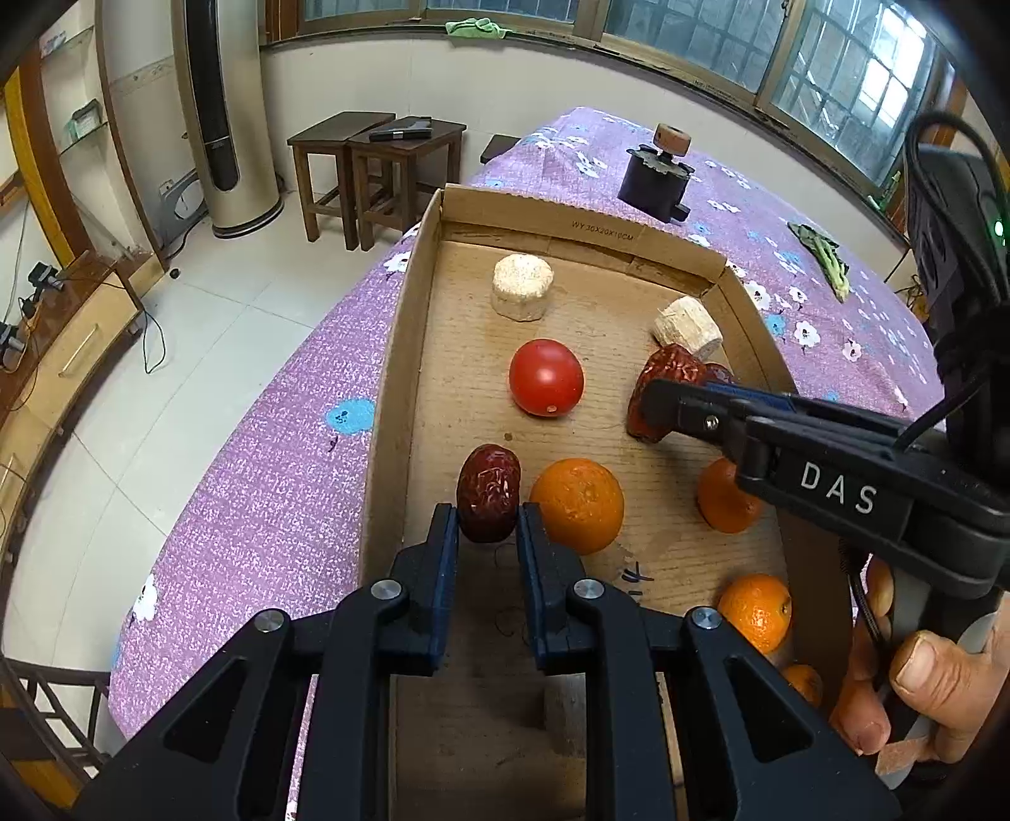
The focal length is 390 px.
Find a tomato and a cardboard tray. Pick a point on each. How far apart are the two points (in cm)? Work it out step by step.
Tomato: pixel (545, 372), depth ≈ 14.4 cm
Cardboard tray: pixel (471, 745), depth ≈ 9.5 cm
Difference across the image ≈ 12.9 cm
Depth difference = 14.4 - 9.5 = 4.9 cm
Distance = √(difference across the image² + depth difference²) = √(12.9² + 4.9²) = 13.8 cm
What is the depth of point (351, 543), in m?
0.130
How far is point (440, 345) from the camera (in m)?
0.176
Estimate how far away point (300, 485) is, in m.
0.138
